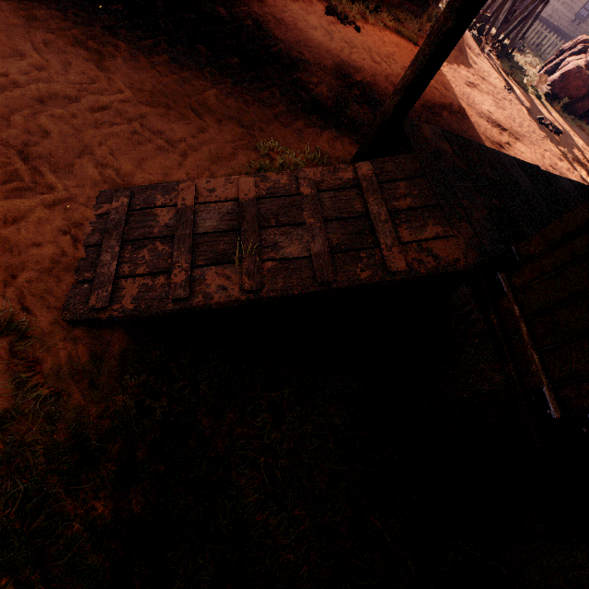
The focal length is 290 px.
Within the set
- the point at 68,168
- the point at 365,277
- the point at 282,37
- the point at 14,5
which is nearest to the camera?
the point at 365,277

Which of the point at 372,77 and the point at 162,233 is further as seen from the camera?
the point at 372,77

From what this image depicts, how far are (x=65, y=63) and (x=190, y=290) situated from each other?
9.08ft

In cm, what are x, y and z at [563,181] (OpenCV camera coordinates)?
(306, -128, 334)

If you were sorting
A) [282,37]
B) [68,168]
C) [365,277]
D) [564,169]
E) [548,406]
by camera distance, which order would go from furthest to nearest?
[564,169] → [282,37] → [68,168] → [365,277] → [548,406]

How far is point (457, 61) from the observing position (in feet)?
28.3

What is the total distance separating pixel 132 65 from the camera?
10.1 feet

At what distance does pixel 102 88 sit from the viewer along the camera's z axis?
8.97 feet

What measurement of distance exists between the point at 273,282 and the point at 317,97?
3746mm

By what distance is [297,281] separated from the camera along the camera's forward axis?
70.5 inches

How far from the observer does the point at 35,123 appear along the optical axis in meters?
2.29

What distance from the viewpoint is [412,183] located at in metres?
2.10

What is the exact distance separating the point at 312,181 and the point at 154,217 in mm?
1149

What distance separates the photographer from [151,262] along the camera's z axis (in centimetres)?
188

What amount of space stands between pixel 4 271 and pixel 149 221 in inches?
33.3

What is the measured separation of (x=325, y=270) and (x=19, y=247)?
6.16 feet

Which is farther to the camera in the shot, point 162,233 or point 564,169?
point 564,169

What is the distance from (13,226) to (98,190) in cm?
59

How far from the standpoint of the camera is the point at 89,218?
2.07 metres

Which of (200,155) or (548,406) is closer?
(548,406)

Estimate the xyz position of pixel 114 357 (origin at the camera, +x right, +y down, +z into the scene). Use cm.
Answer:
(-105, 37, 172)

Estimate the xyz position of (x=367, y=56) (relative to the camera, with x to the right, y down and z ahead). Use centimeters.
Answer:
(147, -476, 590)

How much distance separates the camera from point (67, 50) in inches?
111
